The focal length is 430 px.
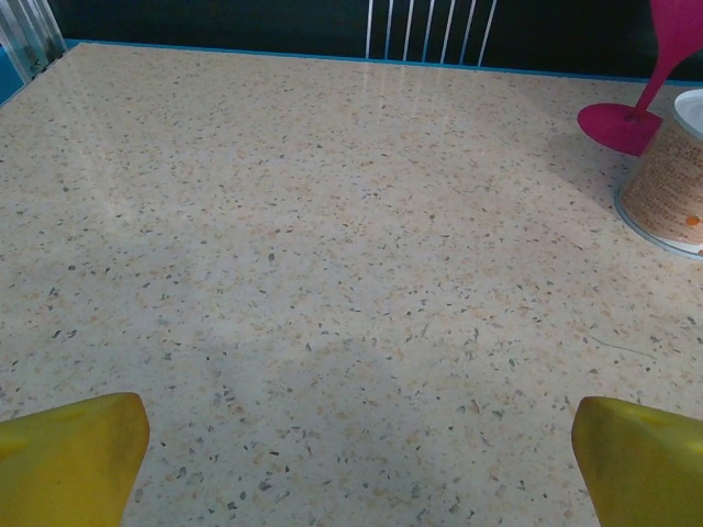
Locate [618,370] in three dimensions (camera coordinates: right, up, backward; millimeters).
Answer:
(119, -48, -188)

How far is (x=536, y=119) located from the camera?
33.8 centimetres

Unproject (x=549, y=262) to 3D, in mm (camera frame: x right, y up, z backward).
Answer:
(107, 0, -230)

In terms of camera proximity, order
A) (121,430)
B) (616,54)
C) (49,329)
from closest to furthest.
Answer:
(121,430) → (49,329) → (616,54)

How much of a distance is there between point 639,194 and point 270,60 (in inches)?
12.47

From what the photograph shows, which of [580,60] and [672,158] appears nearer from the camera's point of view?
[672,158]

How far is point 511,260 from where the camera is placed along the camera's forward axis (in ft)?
0.755

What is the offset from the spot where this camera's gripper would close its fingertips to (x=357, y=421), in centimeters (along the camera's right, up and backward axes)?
(0.1, -2.8, -7.5)

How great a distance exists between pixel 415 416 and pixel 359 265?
0.083 meters

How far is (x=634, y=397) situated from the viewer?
179 millimetres

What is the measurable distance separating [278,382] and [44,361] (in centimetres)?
10.0

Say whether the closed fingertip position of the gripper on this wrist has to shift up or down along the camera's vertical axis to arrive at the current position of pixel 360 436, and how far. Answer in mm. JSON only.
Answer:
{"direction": "down", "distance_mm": 32}

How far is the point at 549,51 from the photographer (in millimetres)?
411

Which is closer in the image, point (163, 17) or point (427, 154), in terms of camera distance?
point (427, 154)

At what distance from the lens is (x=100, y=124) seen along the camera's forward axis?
30.6cm

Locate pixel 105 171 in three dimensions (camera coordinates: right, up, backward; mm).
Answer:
(-155, 58, -268)

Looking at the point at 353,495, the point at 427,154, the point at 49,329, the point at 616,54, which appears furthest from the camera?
the point at 616,54

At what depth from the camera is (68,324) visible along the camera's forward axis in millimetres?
191

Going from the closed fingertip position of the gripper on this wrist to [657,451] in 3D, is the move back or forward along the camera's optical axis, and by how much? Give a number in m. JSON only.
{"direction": "back", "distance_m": 0.025}

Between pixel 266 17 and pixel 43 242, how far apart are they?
0.303m

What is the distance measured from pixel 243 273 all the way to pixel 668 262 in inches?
9.09

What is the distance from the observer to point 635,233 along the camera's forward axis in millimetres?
250

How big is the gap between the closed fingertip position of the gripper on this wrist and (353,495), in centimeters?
7.4

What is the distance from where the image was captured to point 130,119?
1.025 feet

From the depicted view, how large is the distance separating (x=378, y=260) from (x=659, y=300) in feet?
0.476

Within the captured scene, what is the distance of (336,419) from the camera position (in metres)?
0.168

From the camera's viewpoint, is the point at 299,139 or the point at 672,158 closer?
the point at 672,158
